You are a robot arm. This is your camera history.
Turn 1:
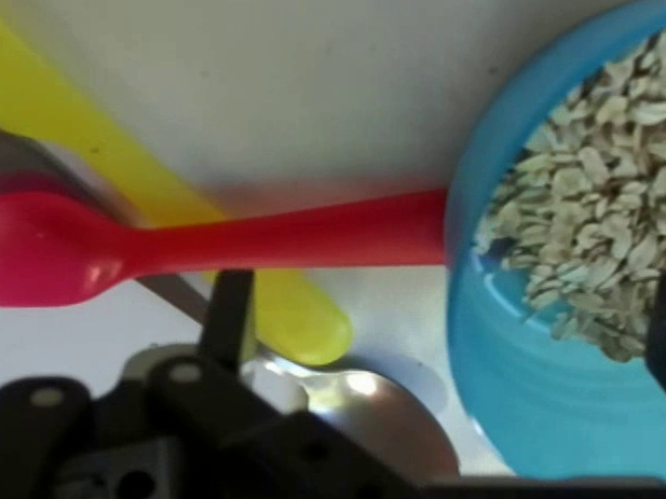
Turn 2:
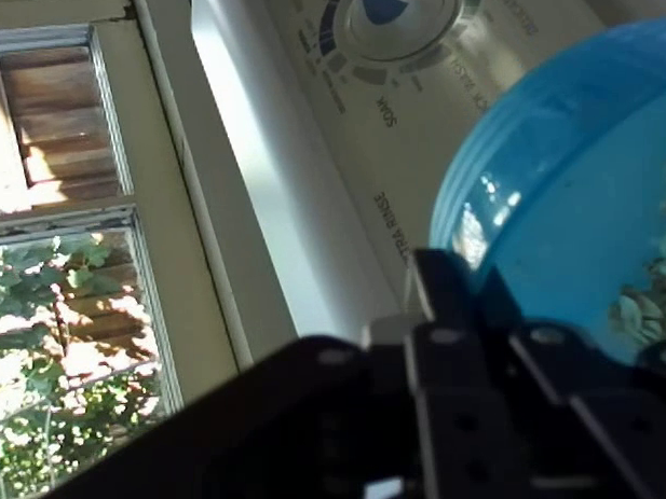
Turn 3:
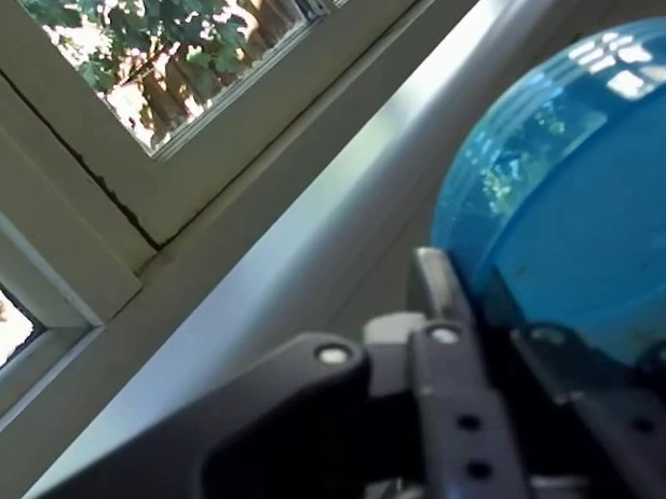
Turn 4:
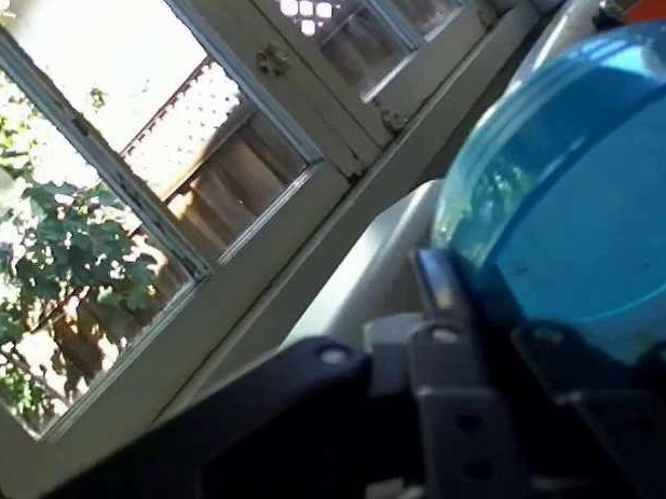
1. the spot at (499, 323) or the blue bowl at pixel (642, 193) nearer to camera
the spot at (499, 323)
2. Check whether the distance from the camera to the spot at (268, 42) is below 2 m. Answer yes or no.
yes
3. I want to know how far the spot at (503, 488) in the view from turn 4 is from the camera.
0.087 m
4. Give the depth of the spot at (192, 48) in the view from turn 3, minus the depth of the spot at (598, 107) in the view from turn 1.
0.471 m
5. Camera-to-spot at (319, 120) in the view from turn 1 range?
0.197 m
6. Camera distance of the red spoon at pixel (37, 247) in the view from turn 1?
0.194 m
